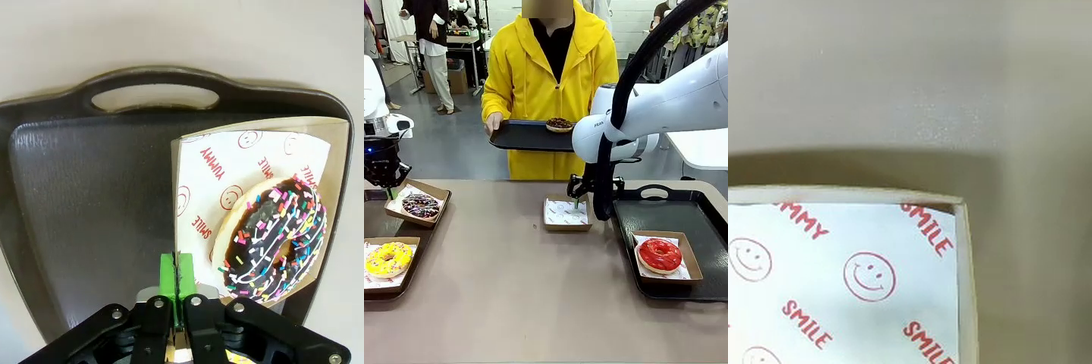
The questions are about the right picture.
Prompt: What is the depth value of the empty box located at column 790, row 353 in centimetres? Format: JSON
Response: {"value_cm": 18.0}

Prompt: Camera distance of pixel column 752, row 50 in centimetres? Format: JSON
Response: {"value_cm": 16.1}

Prompt: I want to know how far pixel column 787, row 102 is from the camera. Give it in centimetres. Format: JSON
Response: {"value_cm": 16.2}

Prompt: Which of pixel column 778, row 257 and pixel column 1085, row 96 is the camera farther from? Format: JSON
Response: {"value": "pixel column 778, row 257"}

Prompt: What is the Euclidean distance between pixel column 1016, row 285 and the empty box located at column 790, row 353 in centimetres? Format: JSON
Response: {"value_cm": 8.8}

Prompt: Pixel column 787, row 102 is how far from pixel column 765, row 61 in centimetres? Format: JSON
Response: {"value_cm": 1.6}

